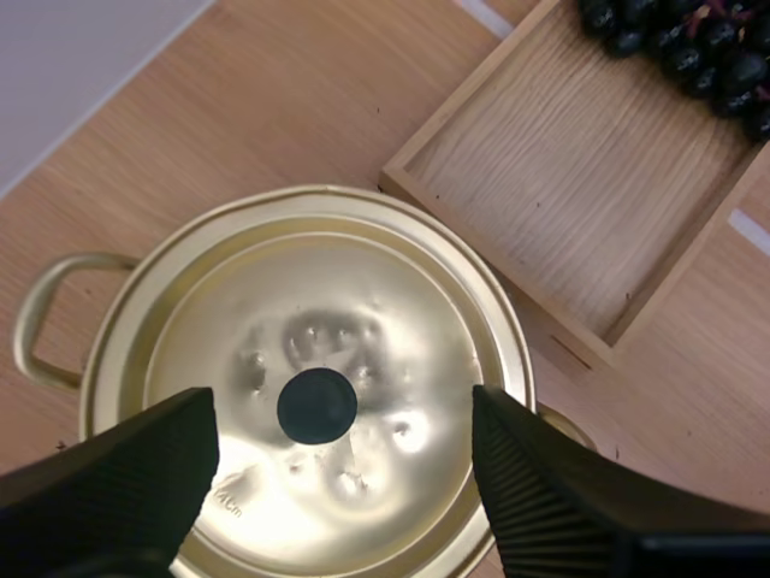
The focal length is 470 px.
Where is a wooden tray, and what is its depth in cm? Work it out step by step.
Position in the image: (586, 177)
Endpoints: (465, 82), (687, 264)
Span in the image = √((687 − 465)² + (264 − 82)²) = 287 px
Real span ≈ 15.6 cm
Distance = focal length × real span ÷ span in the image = 470 × 15.6 ÷ 287 = 25.5 cm
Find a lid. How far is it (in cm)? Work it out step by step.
Position in the image: (330, 292)
Endpoints: (84, 381), (531, 381)
Span in the image = 531 − 84 = 447 px
Real span ≈ 16.7 cm
Distance = focal length × real span ÷ span in the image = 470 × 16.7 ÷ 447 = 17.6 cm
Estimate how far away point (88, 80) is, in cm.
25.2
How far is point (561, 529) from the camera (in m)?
0.07
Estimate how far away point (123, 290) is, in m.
0.17
